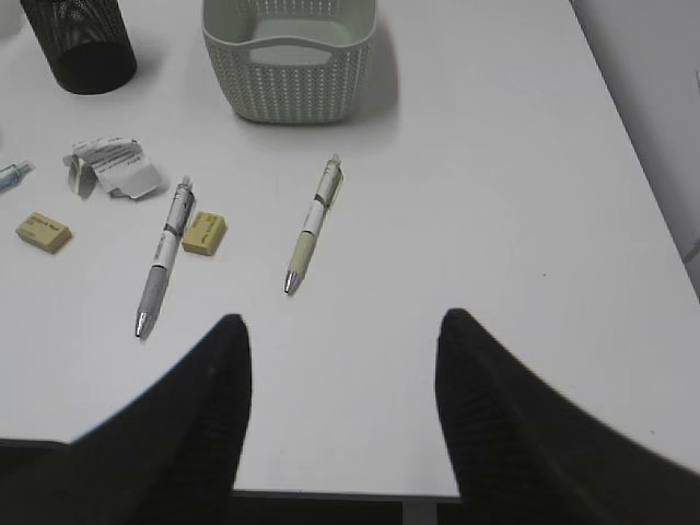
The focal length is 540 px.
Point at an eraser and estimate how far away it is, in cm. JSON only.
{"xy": [202, 237], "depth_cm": 40.3}
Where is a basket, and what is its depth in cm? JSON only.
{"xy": [290, 59], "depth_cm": 46.3}
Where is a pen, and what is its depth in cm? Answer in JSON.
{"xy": [159, 276], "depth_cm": 38.3}
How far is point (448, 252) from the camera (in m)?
0.418
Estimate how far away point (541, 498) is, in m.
0.066
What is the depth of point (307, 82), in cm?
45.0
